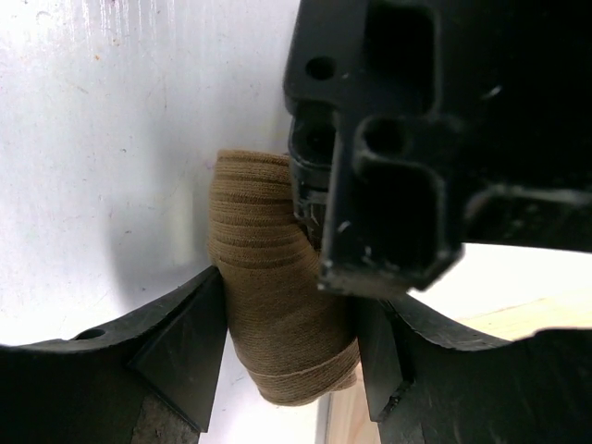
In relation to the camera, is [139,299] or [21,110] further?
[139,299]

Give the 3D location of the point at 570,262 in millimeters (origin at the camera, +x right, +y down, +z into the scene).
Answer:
(189, 30, 254)

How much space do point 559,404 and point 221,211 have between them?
10.2cm

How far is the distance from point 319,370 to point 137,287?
0.075m

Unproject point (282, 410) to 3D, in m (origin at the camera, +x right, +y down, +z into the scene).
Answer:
(-0.011, 0.102, 0.194)

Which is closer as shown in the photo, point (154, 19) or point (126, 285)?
point (154, 19)

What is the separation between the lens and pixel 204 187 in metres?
0.134

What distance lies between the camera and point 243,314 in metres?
0.124

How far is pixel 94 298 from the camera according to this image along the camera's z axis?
13.3 cm

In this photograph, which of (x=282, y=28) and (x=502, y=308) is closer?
(x=282, y=28)

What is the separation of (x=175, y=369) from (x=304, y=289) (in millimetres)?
49

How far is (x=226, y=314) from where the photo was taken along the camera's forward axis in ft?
0.429

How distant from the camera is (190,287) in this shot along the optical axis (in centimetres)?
10.9

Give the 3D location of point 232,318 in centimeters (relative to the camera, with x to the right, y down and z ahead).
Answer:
(-2.5, 3.5, 12.7)

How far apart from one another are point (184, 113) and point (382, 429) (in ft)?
0.368

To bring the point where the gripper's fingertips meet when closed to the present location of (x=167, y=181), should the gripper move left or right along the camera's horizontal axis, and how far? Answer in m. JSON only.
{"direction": "left", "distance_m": 0.043}

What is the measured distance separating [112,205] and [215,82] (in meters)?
0.055

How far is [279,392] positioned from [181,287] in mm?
52

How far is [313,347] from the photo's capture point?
0.404 ft

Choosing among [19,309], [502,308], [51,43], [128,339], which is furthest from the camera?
[502,308]

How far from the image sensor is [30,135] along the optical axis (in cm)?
10.8

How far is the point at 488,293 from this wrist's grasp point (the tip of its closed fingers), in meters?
0.150

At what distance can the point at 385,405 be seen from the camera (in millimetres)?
84

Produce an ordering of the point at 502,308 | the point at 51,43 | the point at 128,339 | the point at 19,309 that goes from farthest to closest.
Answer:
the point at 502,308 → the point at 19,309 → the point at 51,43 → the point at 128,339

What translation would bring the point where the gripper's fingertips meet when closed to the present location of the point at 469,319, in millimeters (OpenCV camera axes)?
(111, 45, 82)

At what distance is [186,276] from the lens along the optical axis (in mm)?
145

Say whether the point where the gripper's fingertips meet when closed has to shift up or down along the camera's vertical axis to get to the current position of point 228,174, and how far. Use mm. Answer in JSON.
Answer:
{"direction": "up", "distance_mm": 33}
